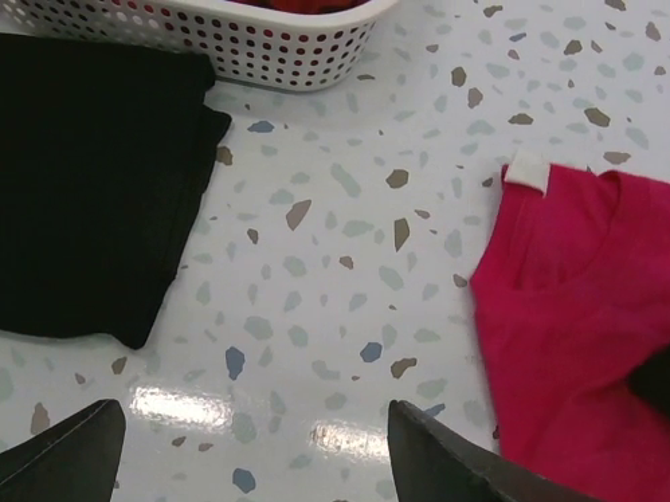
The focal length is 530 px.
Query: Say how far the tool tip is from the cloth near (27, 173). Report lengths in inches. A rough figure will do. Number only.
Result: 12
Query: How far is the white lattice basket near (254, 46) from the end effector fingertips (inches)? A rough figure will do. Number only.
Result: 12
